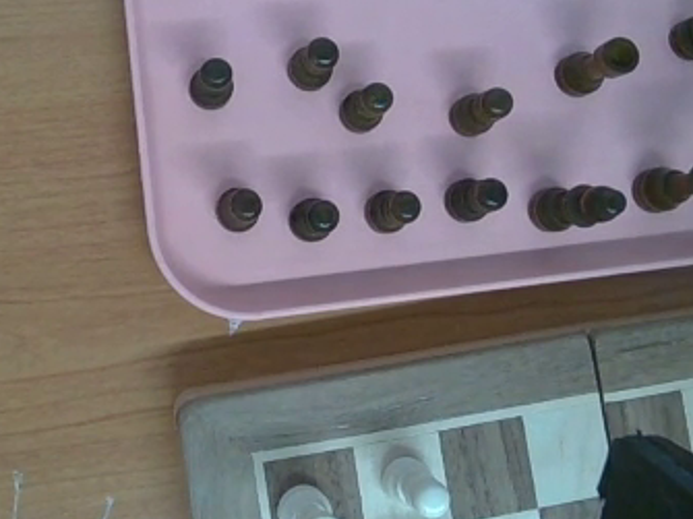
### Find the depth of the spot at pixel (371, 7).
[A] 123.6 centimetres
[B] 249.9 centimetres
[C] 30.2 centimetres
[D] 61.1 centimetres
[C]

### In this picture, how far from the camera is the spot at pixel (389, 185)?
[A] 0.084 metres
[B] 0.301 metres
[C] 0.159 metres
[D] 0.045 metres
[B]

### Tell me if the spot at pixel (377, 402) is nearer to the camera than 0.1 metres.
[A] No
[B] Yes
[A]

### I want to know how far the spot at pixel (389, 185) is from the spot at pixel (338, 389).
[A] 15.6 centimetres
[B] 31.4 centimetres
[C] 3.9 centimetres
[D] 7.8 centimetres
[D]

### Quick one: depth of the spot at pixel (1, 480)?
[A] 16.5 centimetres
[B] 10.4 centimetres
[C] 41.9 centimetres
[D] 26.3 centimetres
[D]

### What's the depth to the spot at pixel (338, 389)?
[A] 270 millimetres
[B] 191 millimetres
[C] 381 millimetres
[A]

